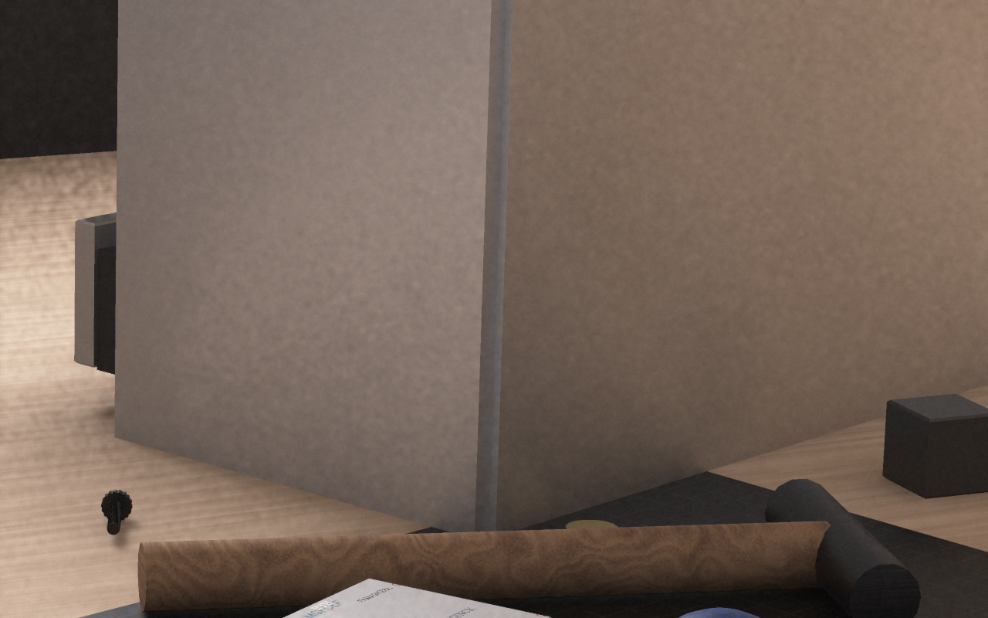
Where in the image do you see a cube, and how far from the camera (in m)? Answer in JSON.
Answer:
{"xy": [936, 446], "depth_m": 1.546}

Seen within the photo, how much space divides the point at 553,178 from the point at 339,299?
3.99 inches

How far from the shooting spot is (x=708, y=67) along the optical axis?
153.2 centimetres

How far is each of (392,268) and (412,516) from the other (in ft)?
0.321

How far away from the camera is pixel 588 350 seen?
1.505 metres

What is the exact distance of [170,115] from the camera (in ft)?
5.082

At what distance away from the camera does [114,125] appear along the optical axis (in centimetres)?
219.0

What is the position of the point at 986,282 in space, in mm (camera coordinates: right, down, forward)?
(220, -12, 1718)

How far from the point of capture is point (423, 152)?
57.57 inches

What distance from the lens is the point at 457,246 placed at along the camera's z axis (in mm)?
1458

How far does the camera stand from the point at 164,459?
5.160 feet

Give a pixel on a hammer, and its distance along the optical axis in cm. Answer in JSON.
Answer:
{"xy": [549, 562], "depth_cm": 139.1}

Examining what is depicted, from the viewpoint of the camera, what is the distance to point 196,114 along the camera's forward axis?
5.051 feet

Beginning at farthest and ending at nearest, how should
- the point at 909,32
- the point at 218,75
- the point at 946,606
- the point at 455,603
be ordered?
1. the point at 909,32
2. the point at 218,75
3. the point at 946,606
4. the point at 455,603

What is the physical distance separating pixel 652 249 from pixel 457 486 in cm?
12.9

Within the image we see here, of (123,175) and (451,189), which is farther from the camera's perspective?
(123,175)

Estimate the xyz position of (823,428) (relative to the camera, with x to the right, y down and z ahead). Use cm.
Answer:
(14.1, 5.1, 163.9)

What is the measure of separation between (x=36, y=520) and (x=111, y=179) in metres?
0.652

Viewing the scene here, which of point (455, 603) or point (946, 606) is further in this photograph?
point (946, 606)
